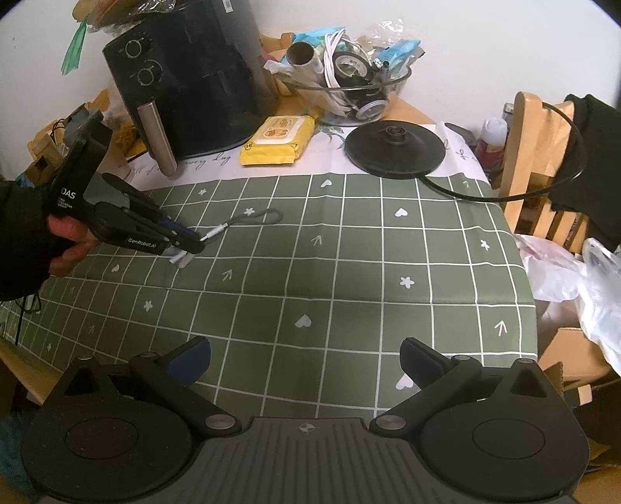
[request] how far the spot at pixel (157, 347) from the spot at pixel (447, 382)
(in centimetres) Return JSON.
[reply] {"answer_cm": 29.4}
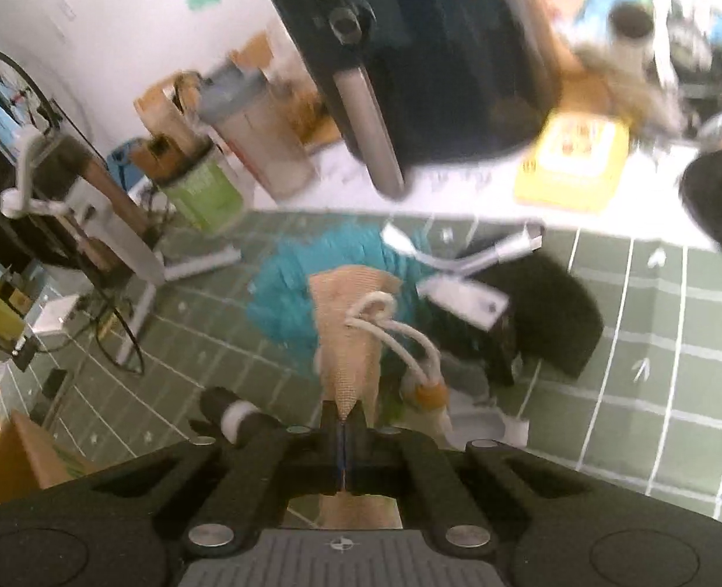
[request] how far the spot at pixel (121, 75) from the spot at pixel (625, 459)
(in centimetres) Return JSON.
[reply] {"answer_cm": 175.7}
